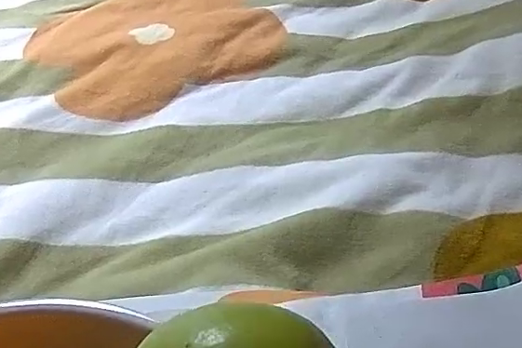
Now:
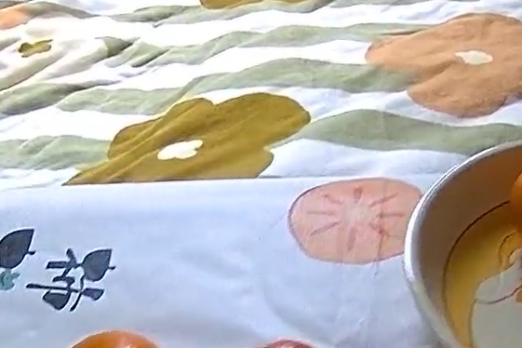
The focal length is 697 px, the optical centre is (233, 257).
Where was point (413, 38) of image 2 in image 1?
[86, 15]
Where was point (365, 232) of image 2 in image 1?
out of view
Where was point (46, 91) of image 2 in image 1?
out of view
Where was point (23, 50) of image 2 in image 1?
out of view
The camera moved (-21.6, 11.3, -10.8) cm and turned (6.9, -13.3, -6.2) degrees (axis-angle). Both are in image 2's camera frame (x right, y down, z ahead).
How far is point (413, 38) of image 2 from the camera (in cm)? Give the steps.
Match in image 1: (86, 15)
Lens distortion: too large to triangulate
Depth by eye ≈ 92.7 cm
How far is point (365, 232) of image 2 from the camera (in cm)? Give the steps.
Match in image 1: out of view, so can't triangulate
Depth by eye ≈ 39.2 cm
